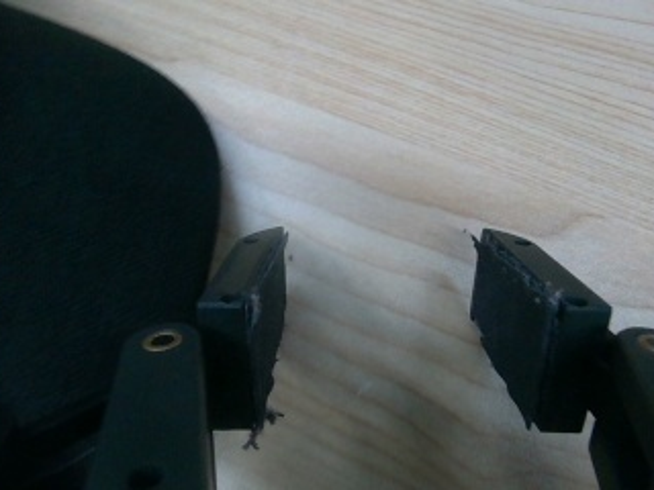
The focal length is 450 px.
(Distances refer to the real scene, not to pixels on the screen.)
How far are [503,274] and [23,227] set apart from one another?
0.117 m

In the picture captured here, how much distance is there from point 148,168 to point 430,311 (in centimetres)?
8.5

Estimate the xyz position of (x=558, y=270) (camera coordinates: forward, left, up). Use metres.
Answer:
(0.076, -0.040, -0.004)

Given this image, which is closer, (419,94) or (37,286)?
(37,286)

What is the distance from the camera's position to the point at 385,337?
11.0 centimetres

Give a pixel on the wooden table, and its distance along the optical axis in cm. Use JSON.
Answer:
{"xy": [538, 123], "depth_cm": 13.6}

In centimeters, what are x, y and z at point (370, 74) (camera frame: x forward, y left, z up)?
(14.4, -1.4, 5.6)

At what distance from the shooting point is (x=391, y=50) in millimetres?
148

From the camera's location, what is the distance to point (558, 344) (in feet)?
0.222

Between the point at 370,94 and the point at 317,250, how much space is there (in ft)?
0.183

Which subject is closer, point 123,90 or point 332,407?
point 332,407

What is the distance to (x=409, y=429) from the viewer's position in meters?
0.102

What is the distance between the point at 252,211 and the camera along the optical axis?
0.409 feet

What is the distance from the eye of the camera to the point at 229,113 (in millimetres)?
138

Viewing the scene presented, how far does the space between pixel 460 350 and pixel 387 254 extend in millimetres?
31

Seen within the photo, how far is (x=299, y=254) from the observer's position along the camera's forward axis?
0.391 ft

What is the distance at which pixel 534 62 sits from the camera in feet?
0.479

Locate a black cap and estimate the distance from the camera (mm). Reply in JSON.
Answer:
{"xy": [37, 205], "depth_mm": 118}

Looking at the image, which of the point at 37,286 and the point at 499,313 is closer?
the point at 499,313
